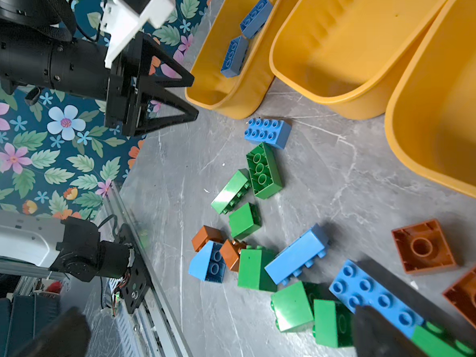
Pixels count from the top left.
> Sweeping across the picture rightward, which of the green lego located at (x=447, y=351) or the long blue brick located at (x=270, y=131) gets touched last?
the green lego
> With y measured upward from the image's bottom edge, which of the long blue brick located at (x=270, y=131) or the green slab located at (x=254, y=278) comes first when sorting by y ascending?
the green slab
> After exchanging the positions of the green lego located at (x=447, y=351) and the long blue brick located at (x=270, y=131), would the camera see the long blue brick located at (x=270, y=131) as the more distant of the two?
no
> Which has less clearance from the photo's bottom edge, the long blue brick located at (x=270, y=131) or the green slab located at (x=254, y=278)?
the green slab
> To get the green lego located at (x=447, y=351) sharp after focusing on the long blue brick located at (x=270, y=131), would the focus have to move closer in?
yes
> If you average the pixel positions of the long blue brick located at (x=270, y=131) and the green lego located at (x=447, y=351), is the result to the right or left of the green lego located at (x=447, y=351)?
left
